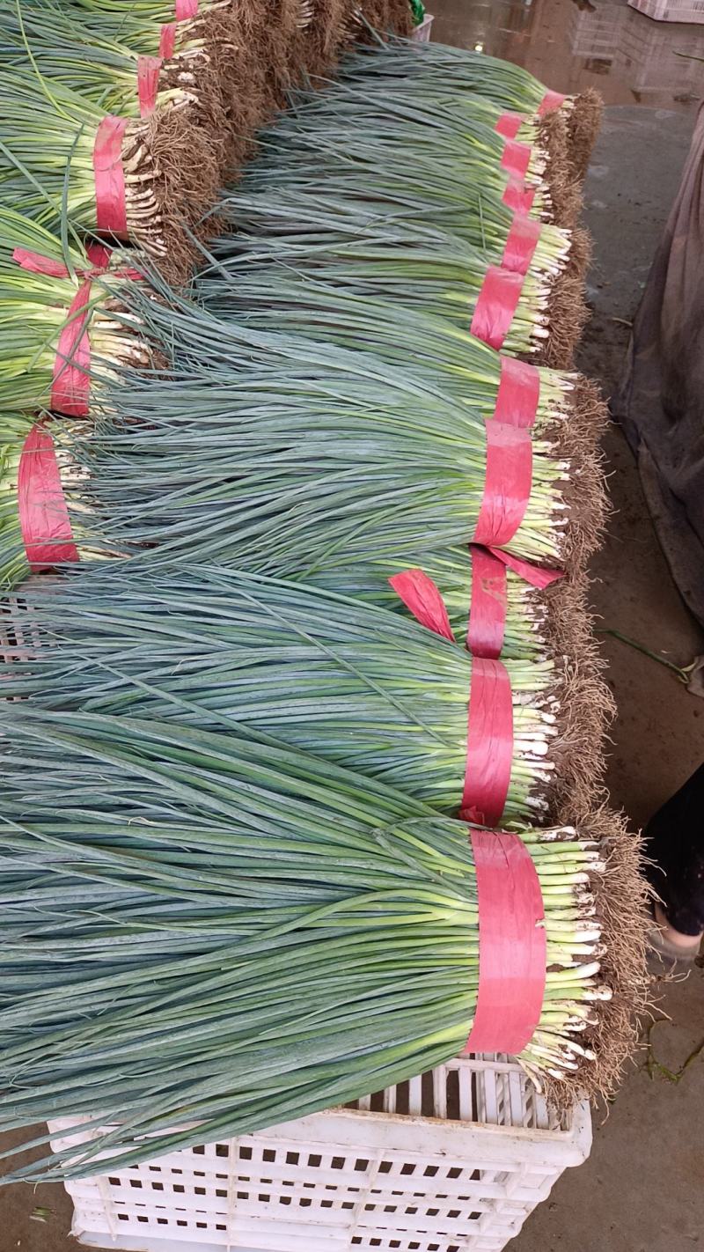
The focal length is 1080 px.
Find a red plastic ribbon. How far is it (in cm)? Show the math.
Location: (508, 946)
Edge pixels: (502, 833), (510, 1053)
Apparent size = sqrt((510 - 502)**2 + (1053 - 833)**2) = 220 px
Actual size ~ 15.1 cm
Distance = focal length * actual size / apparent size = 1080 * 15.1 / 220 = 74.1 cm
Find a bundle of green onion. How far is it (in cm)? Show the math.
Location: (308, 457)
Edge pixels: (64, 427), (600, 502)
Apparent size = sqrt((600 - 64)**2 + (502 - 427)**2) = 541 px
Actual size ~ 46.3 cm
Distance = focal length * actual size / apparent size = 1080 * 46.3 / 541 = 92.4 cm
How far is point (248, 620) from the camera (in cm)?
84.7
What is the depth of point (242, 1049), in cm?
69.3
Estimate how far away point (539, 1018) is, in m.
0.743
